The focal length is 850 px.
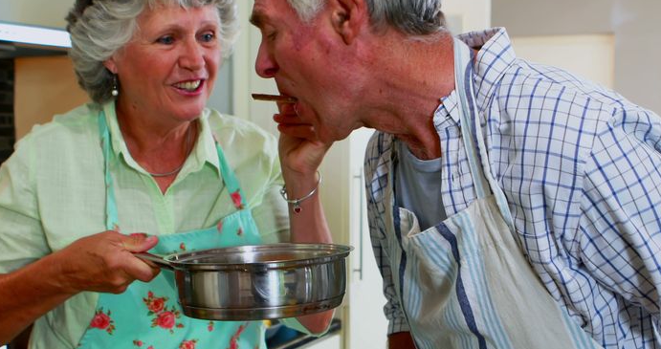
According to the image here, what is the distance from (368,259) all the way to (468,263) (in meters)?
1.88

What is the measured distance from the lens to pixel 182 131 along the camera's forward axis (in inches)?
64.1

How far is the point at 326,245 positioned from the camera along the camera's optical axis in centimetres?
141

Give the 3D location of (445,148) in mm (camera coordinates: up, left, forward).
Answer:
(32, -144, 1052)

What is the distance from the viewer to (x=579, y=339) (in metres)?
1.07

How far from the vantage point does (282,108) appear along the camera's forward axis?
148cm

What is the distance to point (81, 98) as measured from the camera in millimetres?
2377

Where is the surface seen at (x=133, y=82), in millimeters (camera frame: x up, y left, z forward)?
(168, 360, 1558)

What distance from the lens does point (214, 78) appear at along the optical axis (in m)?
1.61

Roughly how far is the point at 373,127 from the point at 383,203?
196 millimetres

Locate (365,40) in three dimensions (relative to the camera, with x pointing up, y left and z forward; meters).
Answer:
(0.17, -0.04, 1.05)

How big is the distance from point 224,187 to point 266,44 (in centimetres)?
56

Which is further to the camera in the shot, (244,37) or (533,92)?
(244,37)

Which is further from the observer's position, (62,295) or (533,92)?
(62,295)

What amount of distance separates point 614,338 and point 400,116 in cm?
40

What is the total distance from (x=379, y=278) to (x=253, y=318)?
1858mm

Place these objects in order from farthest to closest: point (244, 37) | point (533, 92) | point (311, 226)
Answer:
point (244, 37)
point (311, 226)
point (533, 92)

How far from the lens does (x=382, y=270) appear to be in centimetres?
138

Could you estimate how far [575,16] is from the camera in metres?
6.32

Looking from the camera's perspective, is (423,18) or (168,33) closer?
(423,18)

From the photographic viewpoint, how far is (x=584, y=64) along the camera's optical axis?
638 cm

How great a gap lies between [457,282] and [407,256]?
11cm

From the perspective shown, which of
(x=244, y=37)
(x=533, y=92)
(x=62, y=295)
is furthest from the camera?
(x=244, y=37)
